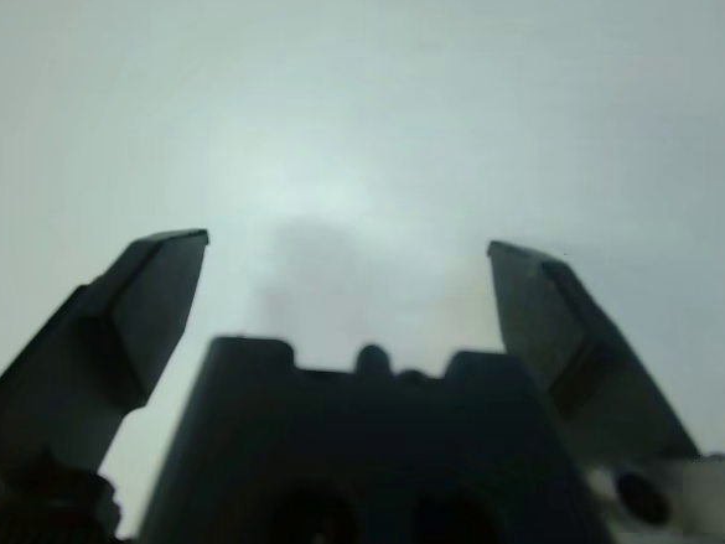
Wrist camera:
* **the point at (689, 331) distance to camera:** 12.0 centimeters
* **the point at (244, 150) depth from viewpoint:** 15.4 centimeters
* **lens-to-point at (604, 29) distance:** 13.0 centimeters
